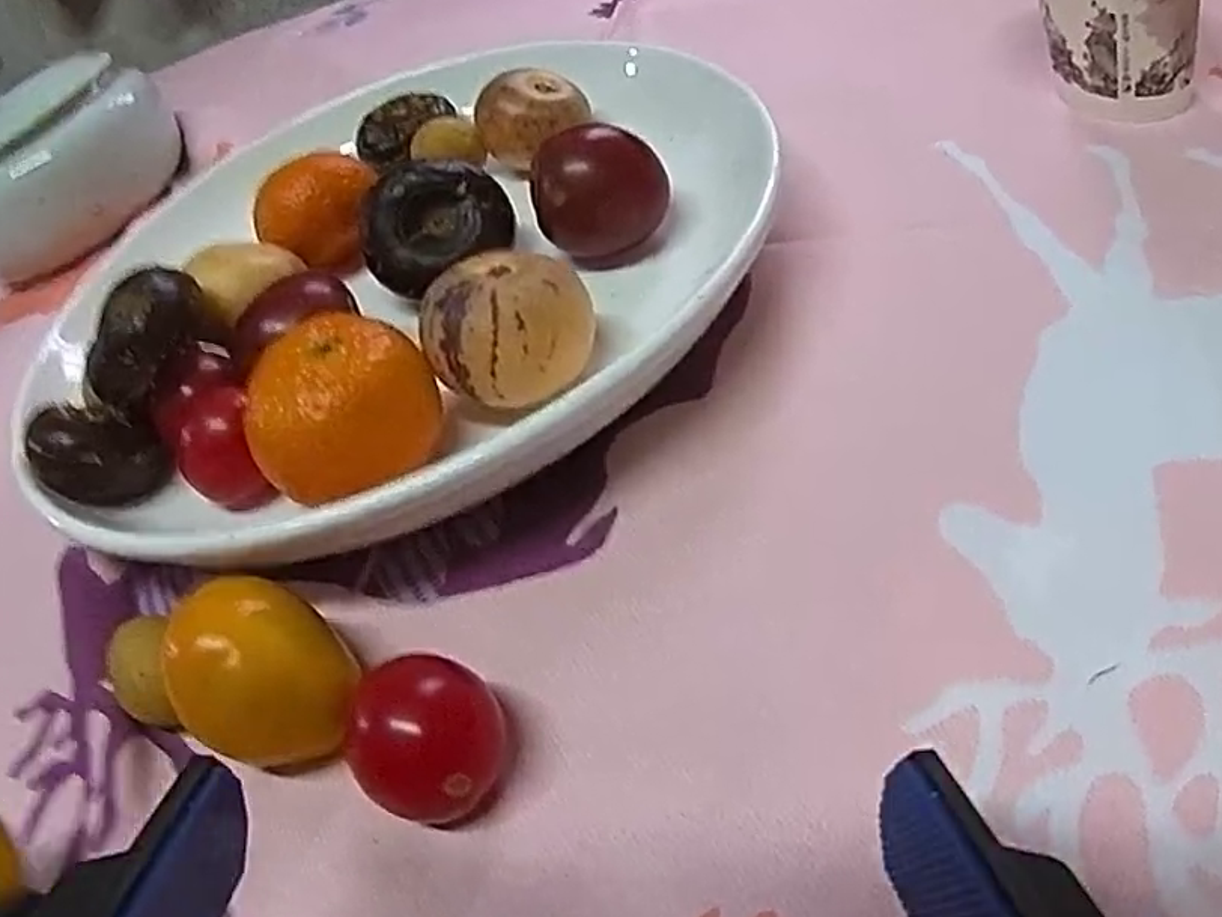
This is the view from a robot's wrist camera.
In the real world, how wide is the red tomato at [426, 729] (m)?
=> About 0.029 m across.
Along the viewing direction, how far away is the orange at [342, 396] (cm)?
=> 19.7 cm or so.
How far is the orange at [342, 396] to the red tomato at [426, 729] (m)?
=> It comes to 0.078 m.
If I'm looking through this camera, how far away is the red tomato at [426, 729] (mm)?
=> About 159 mm from the camera.
